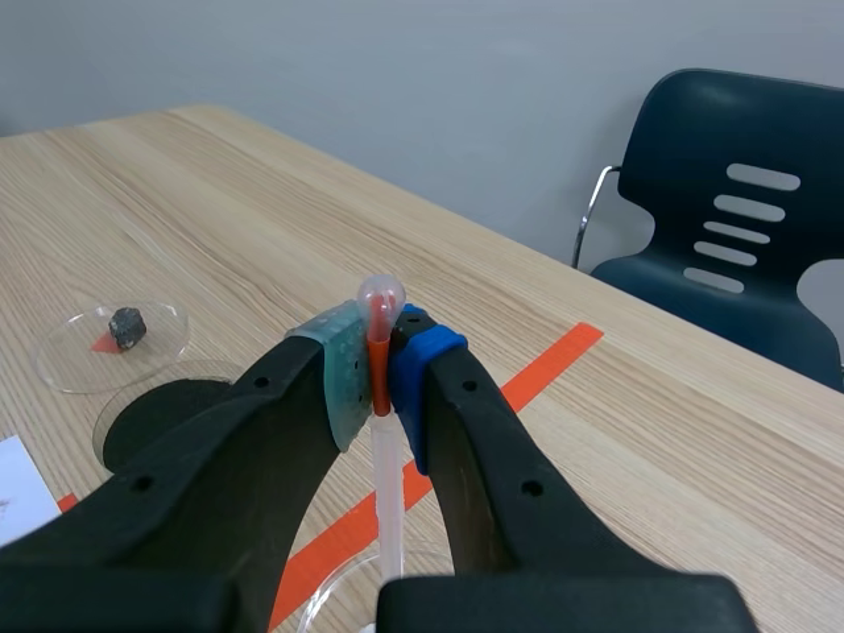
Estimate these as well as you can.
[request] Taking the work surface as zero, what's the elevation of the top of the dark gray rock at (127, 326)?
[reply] roughly 2.1cm
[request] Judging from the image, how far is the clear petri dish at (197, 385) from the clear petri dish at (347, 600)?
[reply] roughly 16.0cm
